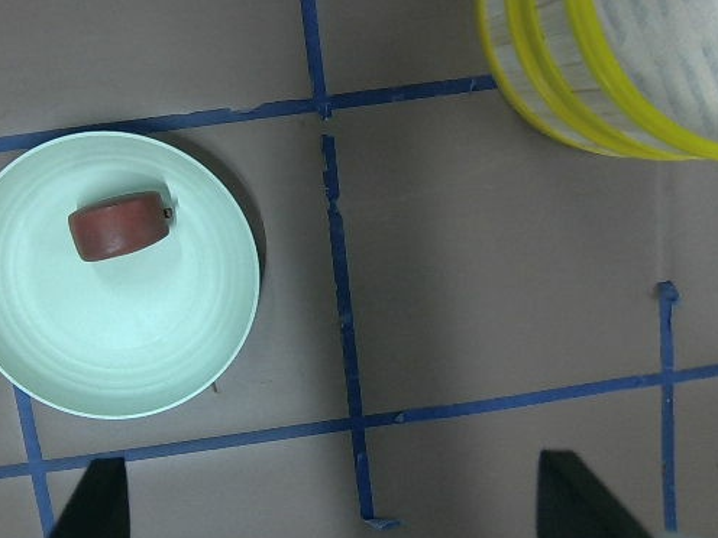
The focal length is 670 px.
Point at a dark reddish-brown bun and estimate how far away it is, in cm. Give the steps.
Location: (117, 227)
Endpoints: (74, 239), (168, 212)
Size in the image = sqrt((168 - 74)**2 + (239 - 212)**2) = 98 px
Physical size ~ 6.4 cm
Depth = focal length * physical size / size in the image = 670 * 6.4 / 98 = 43.8 cm
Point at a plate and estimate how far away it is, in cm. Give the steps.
Location: (112, 355)
Endpoints: (110, 132), (110, 420)
Size in the image = 420 - 132 = 288 px
Physical size ~ 20.2 cm
Depth = focal length * physical size / size in the image = 670 * 20.2 / 288 = 47.0 cm
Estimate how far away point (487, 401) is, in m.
0.511
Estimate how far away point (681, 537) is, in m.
0.539
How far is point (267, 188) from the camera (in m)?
0.473
